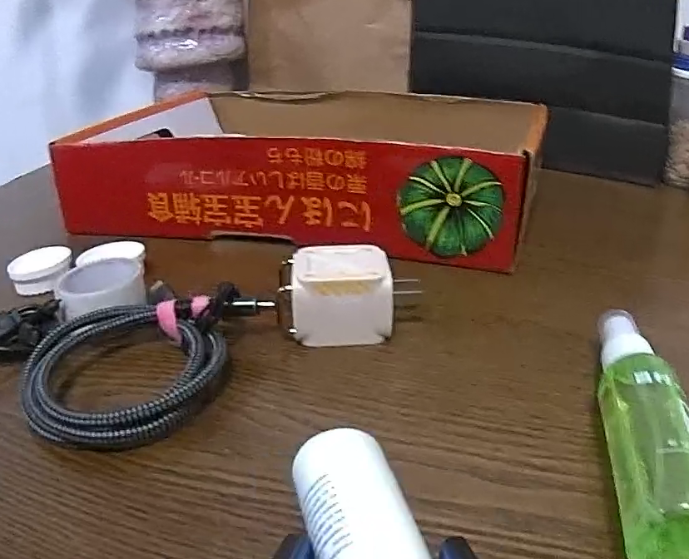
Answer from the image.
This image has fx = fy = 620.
> Work out which of the spot at [42, 100] and the spot at [679, 242] is closer to the camera. Answer in JSON.
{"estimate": "spot at [679, 242]"}
> The spot at [676, 482] vs the spot at [391, 543], which is nearer the lens? Answer in JSON.
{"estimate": "spot at [391, 543]"}
> Identify whichever of the spot at [687, 468] and the spot at [525, 174] lies farther from the camera. Answer in JSON.
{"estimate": "spot at [525, 174]"}
> Report the depth value at the spot at [221, 99]. Measure in mm. Answer in JSON.
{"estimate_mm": 607}
> Work out how far the spot at [687, 468] is from the spot at [221, 99]. Measure in mm. Answer in JSON.
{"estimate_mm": 560}
